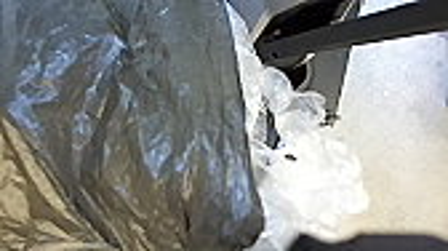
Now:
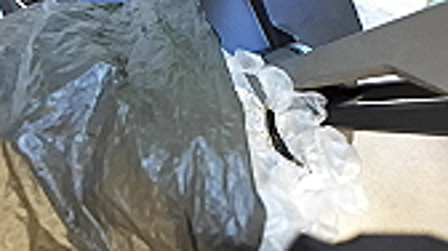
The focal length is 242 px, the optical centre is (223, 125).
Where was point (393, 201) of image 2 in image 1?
[368, 174]
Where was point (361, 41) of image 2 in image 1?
out of view
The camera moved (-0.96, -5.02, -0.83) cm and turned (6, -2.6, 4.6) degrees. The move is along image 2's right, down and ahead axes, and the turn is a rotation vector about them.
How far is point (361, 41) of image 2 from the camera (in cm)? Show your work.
In image 1: out of view, so can't triangulate
Estimated depth ≈ 17.9 cm
